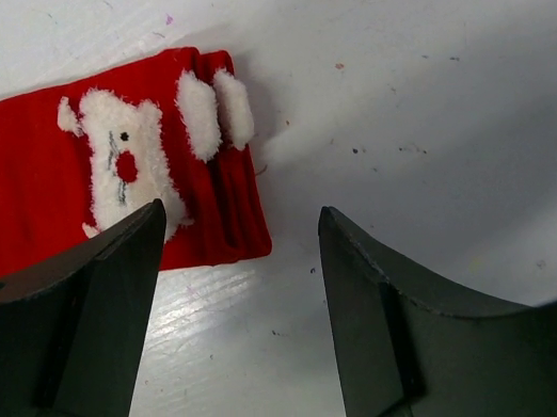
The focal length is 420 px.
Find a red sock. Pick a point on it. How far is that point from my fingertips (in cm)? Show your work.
Where the fingertips would meet: at (241, 214), depth ≈ 14.9 cm
Red sock: at (234, 167), depth ≈ 14.9 cm
Ahead = object depth - fingertip depth = 14.9 - 14.9 = 0.0 cm
Right of the fingertips ≈ -0.2 cm
Down from the fingertips ≈ -1.7 cm
Straight-line distance = sqrt(ahead^2 + right^2 + down^2) = sqrt(0.0^2 + (-0.2)^2 + (-1.7)^2) = 1.7 cm
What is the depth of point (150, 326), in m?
0.18
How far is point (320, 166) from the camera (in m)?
0.16
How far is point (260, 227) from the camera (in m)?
0.15
